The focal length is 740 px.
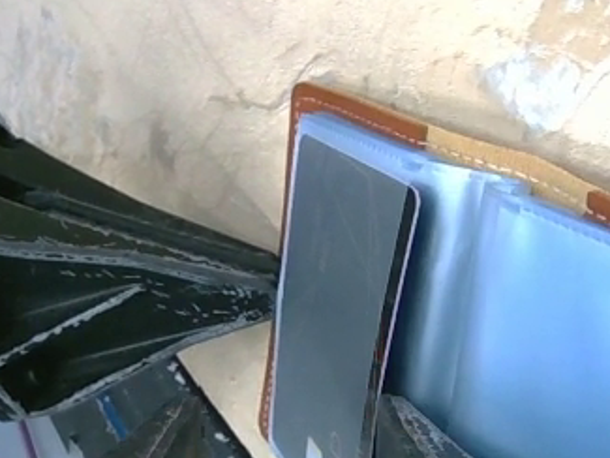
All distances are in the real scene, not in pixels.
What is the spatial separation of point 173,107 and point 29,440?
29.4 cm

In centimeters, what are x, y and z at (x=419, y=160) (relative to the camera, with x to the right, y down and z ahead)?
(2.0, -1.2, 13.5)

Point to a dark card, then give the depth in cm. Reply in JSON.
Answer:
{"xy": [342, 295], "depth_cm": 15.6}

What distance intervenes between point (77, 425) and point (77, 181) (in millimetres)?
217

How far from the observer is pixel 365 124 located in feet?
0.523

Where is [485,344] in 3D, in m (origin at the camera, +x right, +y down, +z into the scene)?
(0.031, 0.020, 0.125)

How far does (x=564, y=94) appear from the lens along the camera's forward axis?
130mm

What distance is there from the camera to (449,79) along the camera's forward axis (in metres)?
0.151

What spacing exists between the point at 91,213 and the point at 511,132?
0.101m

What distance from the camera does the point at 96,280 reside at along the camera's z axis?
183mm

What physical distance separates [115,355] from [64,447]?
0.223 metres

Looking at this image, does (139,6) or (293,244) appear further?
(139,6)

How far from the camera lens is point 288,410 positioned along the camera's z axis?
0.613 feet

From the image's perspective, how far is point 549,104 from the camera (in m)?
0.132

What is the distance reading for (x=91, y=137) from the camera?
1.069ft

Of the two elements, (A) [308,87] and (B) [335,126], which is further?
(A) [308,87]

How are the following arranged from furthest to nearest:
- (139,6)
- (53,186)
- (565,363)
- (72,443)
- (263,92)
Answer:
(72,443) > (139,6) > (263,92) > (53,186) > (565,363)

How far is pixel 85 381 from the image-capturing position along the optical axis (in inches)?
7.81
